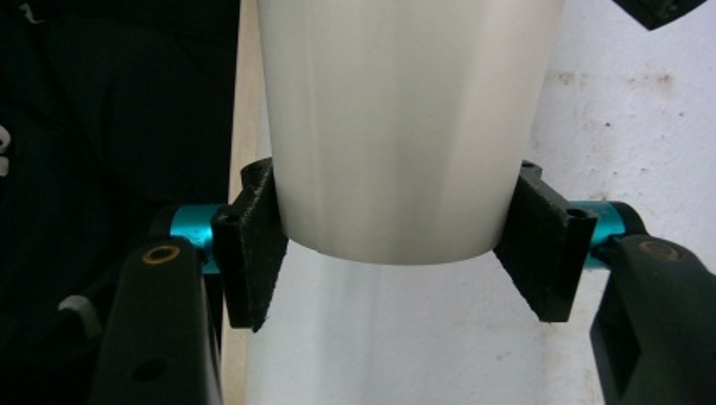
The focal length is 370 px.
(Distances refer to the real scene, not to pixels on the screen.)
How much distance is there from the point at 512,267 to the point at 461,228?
2.4 cm

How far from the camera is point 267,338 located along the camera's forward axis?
0.578ft

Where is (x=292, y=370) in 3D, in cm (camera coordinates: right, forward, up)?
(-3.1, 17.4, -8.0)

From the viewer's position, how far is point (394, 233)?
62mm

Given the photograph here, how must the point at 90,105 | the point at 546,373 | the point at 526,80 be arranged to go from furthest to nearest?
the point at 90,105 → the point at 546,373 → the point at 526,80

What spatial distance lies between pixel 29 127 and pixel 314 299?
26.8 centimetres

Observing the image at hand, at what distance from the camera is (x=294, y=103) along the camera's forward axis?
0.202 feet

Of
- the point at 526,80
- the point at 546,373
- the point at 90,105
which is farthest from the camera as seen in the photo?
the point at 90,105

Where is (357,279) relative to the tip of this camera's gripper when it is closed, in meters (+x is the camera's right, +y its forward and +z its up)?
(-0.009, 0.067, -0.031)

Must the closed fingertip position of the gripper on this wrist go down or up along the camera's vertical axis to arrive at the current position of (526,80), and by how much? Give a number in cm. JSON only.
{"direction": "up", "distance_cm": 2.7}

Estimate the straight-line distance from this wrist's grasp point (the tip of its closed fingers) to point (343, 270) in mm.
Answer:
74

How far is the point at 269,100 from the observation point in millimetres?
69

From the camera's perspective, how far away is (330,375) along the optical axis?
17.4 cm

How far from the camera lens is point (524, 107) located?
2.50 inches

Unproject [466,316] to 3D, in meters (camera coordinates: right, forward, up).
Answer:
(0.053, 0.177, -0.056)

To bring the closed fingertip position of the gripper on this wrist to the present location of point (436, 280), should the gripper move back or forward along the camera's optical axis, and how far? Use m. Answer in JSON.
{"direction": "forward", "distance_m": 0.067}

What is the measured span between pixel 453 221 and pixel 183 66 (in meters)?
0.323

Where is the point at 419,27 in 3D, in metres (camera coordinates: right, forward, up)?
(0.009, 0.051, 0.024)

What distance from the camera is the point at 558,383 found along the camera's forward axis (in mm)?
174

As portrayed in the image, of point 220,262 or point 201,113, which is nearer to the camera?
point 220,262

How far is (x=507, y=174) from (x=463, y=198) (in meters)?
0.012

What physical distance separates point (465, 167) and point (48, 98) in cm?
34.8

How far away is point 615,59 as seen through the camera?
0.631ft

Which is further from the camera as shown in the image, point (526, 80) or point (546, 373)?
point (546, 373)

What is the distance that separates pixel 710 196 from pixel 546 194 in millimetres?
181

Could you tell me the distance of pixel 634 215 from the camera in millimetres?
71
